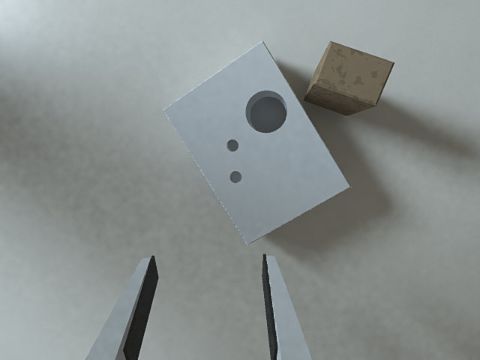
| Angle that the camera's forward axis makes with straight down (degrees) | 11 |
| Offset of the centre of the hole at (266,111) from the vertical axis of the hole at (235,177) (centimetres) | 4 |
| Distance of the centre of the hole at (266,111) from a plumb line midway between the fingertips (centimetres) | 6 |
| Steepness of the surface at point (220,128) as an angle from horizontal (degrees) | 0 |
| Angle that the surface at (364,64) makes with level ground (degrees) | 0 |
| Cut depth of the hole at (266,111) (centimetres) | 2 |
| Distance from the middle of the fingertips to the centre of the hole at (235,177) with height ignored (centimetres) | 3 |
